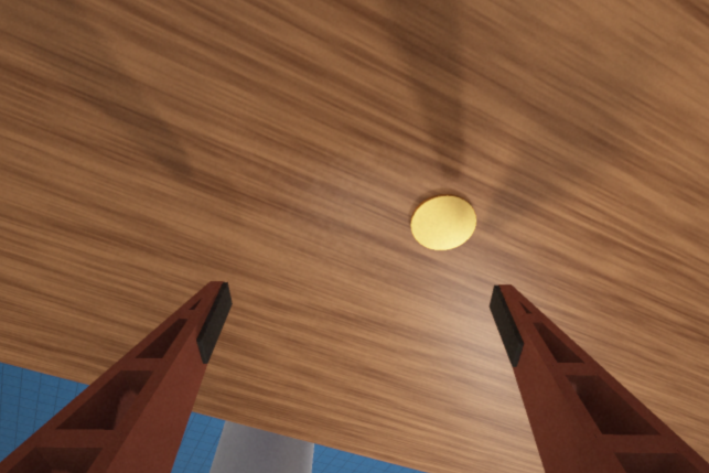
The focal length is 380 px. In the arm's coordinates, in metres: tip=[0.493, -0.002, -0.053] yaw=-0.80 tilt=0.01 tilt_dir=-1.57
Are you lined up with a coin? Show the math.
Coin: at (443, 222)
Spot straight below the gripper: (361, 244)
Error right in the picture ≈ 0.031 m
Error up in the picture ≈ 0.013 m
Picture right, in the arm's axes = (cos(yaw), sin(yaw)) = (cos(-0.80), sin(-0.80)) = (0.697, -0.717)
Picture up, in the arm's axes = (-sin(yaw), cos(yaw)) = (0.717, 0.697)
Move = error right × picture right + error up × picture up = 0.031 × (0.697, -0.717) + 0.013 × (0.717, 0.697) = (0.031, -0.013) m
Target = tip + move = (0.493, -0.002) + (0.031, -0.013) = (0.524, -0.015) m
Length of the move = √(0.031² + (-0.013)²) = 0.034 m
Lined up (within 0.02 m)? 0.034 ≥ 0.02, so no
